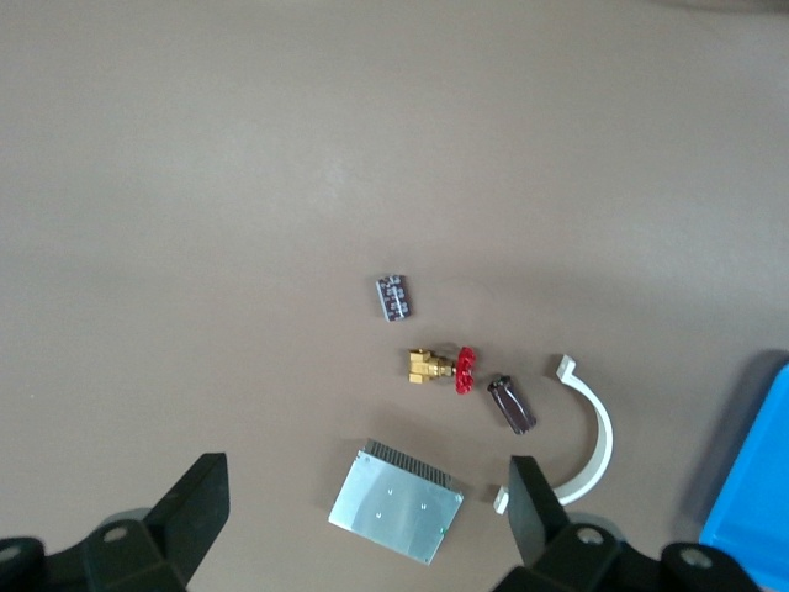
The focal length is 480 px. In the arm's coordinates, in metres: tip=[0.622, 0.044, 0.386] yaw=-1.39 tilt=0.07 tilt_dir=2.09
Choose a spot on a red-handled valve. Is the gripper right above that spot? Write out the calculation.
Red-handled valve: at (464, 366)
Going straight down, the gripper lands at: (412, 317)
Offset right in the image ≈ 0.055 m
Offset up in the image ≈ -0.048 m
Image right, in the arm's axes = (cos(yaw), sin(yaw)) = (cos(-1.39), sin(-1.39)) = (0.180, -0.984)
Image up, in the arm's axes = (-sin(yaw), cos(yaw)) = (0.984, 0.180)
Move = offset right * image right + offset up * image up = 0.055 * (0.180, -0.984) + (-0.048) * (0.984, 0.180) = (-0.037, -0.063) m
New position = tip + move = (0.622, 0.044) + (-0.037, -0.063) = (0.585, -0.019) m
Length of the move = sqrt((-0.037)^2 + (-0.063)^2) = 0.073 m
Lined up (within 0.02 m)? 0.073 >= 0.02, so no
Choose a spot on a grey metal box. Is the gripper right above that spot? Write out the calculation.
Grey metal box: at (398, 502)
Going straight down, the gripper lands at: (412, 317)
Offset right in the image ≈ -0.018 m
Offset up in the image ≈ -0.209 m
Image right, in the arm's axes = (cos(yaw), sin(yaw)) = (cos(-1.39), sin(-1.39)) = (0.180, -0.984)
Image up, in the arm's axes = (-sin(yaw), cos(yaw)) = (0.984, 0.180)
Move = offset right * image right + offset up * image up = -0.018 * (0.180, -0.984) + (-0.209) * (0.984, 0.180) = (-0.209, -0.020) m
New position = tip + move = (0.622, 0.044) + (-0.209, -0.020) = (0.413, 0.024) m
Length of the move = sqrt((-0.209)^2 + (-0.020)^2) = 0.210 m
Lined up (within 0.02 m)? 0.210 >= 0.02, so no
